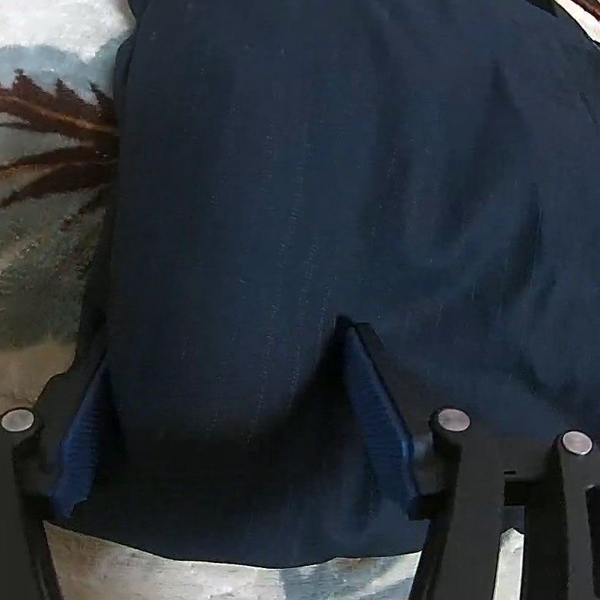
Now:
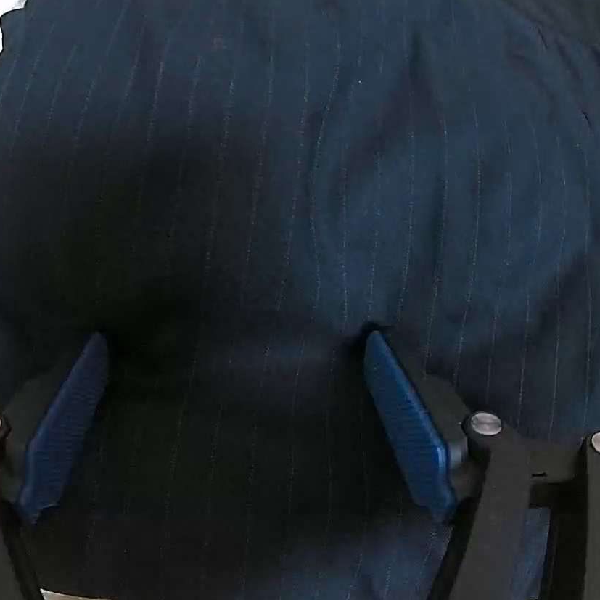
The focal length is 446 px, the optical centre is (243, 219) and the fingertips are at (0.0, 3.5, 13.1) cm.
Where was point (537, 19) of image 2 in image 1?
[567, 69]
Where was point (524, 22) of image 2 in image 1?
[560, 70]
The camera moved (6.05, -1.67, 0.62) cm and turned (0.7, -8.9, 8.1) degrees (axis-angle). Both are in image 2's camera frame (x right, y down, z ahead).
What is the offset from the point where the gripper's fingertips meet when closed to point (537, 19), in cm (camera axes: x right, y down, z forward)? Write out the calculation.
In image 1: (567, 69)
Lens distortion: too large to triangulate
Estimated depth ≈ 15.0 cm
Right of the camera ≈ 13.0 cm
Down from the camera ≈ -8.9 cm
From the fingertips = (right, down, depth) - fingertips = (13.0, -8.9, 15.0) - (0.0, 3.5, 13.1) = (13.0, -12.4, 1.9) cm
If I closed now, would that point be between the fingertips? no
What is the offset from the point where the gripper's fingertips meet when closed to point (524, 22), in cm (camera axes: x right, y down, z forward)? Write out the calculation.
In image 1: (560, 70)
Lens distortion: too large to triangulate
Estimated depth ≈ 14.1 cm
Right of the camera ≈ 11.4 cm
Down from the camera ≈ -8.0 cm
From the fingertips = (right, down, depth) - fingertips = (11.4, -8.0, 14.1) - (0.0, 3.5, 13.1) = (11.4, -11.5, 1.0) cm
If I closed now, would that point be between the fingertips? no
